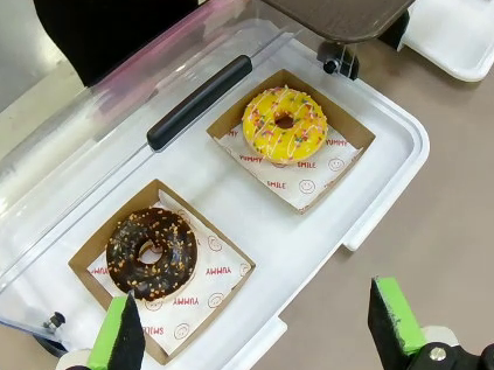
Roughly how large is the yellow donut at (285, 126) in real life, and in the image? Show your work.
Real span ~ 9.0 cm
Edges: (256, 97), (313, 153)
Span in pixels = sqrt((313 - 256)**2 + (153 - 97)**2) = 80 px
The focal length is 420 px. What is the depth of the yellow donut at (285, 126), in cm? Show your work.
Depth = focal length * real span / span in pixels = 420 * 9.0 / 80 = 47.2 cm
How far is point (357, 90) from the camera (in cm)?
49.6
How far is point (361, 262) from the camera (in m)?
0.426
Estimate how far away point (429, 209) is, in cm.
45.0
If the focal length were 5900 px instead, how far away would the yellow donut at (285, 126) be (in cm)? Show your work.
Depth = focal length * real span / span in pixels = 5900 * 9.0 / 80 = 663.8 cm
